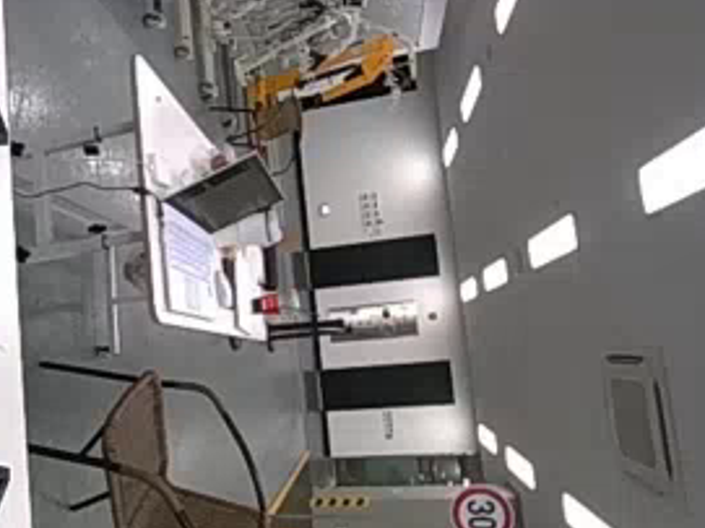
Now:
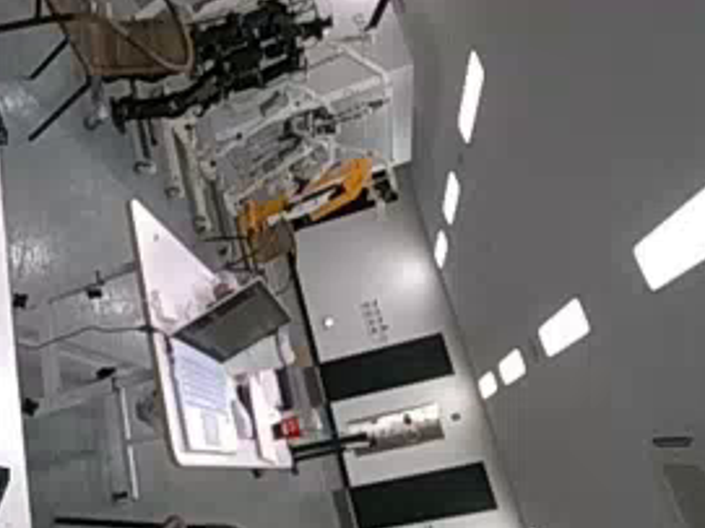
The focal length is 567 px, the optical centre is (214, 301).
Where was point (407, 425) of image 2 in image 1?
[384, 318]
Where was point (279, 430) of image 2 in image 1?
[258, 305]
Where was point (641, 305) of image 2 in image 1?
[632, 229]
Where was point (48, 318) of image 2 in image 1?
[43, 170]
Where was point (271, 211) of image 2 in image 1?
[282, 86]
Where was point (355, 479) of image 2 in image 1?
[327, 363]
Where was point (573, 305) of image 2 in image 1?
[566, 221]
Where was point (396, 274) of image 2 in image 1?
[401, 168]
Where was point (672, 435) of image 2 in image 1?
[626, 353]
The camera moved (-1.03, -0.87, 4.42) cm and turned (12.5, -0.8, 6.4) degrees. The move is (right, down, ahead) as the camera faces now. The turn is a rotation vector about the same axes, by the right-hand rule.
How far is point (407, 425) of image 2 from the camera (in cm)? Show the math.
Same point in image 1: (384, 318)
Lens distortion: small
With the camera's turn undone = (384, 318) rotated by (-12.5, 0.8, -6.4) degrees = (405, 424)
Shift in x = 405 - 407 = -2 px, too small to triangulate
Depth ≈ 875.1 cm
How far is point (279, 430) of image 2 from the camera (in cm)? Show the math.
Same point in image 1: (258, 305)
Lens distortion: small
With the camera's turn undone = (258, 305) rotated by (-12.5, 0.8, -6.4) degrees = (274, 425)
Shift in x = 274 - 279 = -5 px, too small to triangulate
Depth ≈ 200.2 cm
